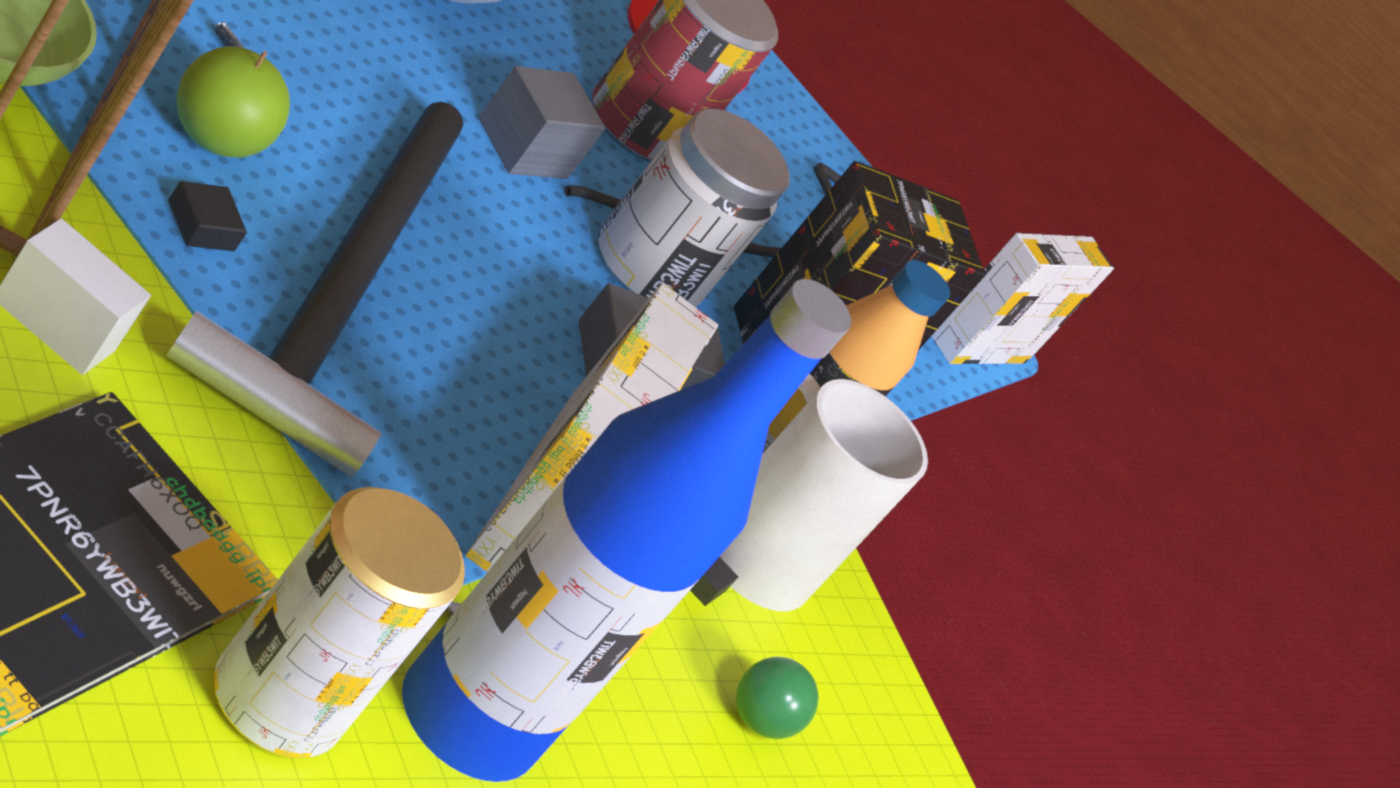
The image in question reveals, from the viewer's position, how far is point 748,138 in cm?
165.7

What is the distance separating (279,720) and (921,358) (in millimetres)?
666

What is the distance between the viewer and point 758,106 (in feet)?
6.268

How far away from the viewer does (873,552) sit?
9.365ft

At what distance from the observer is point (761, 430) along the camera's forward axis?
1.228 metres

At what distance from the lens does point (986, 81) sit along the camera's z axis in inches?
146.17

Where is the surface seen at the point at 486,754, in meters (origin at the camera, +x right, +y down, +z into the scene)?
(-0.100, 0.169, 1.325)

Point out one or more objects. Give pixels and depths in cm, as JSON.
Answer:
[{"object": "mug", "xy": [823, 491], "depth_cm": 149.7}, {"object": "jar", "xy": [695, 207], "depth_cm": 162.8}]

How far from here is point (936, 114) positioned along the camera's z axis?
11.714 feet

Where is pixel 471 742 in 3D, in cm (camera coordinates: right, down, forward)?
(-10.7, 16.3, 132.1)

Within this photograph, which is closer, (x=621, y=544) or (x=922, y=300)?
(x=621, y=544)

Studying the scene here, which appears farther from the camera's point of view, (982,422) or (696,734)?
(982,422)

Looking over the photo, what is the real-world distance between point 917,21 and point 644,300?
216.9 centimetres

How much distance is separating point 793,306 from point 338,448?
1.039 feet

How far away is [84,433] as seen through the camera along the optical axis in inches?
52.35

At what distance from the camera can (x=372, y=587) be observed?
3.950 ft

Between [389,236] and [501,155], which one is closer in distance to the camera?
[389,236]

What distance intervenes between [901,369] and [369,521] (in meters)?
0.434
